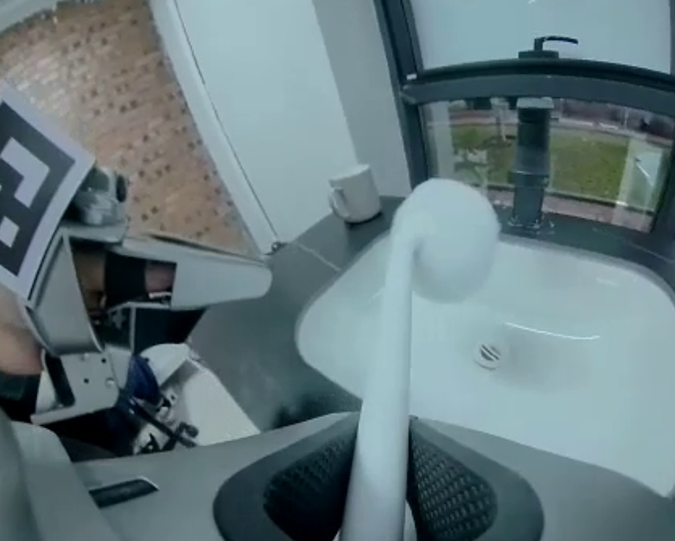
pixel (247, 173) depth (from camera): 6.2 feet
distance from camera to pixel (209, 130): 6.9 feet
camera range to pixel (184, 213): 8.2 feet
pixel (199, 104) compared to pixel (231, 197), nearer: pixel (199, 104)
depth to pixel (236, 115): 5.0 feet
